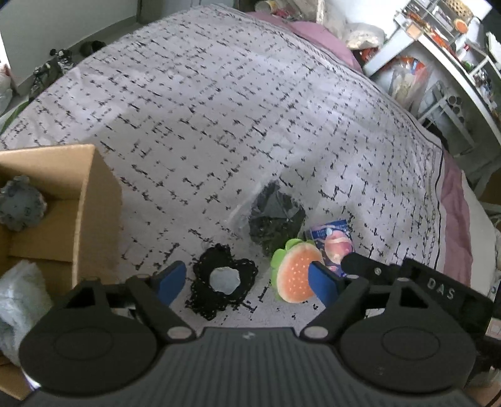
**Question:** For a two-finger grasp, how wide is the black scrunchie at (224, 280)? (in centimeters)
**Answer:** roughly 5.4 cm

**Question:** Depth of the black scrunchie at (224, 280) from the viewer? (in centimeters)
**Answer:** roughly 19.7 cm

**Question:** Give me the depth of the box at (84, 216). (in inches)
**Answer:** roughly 5.1 in

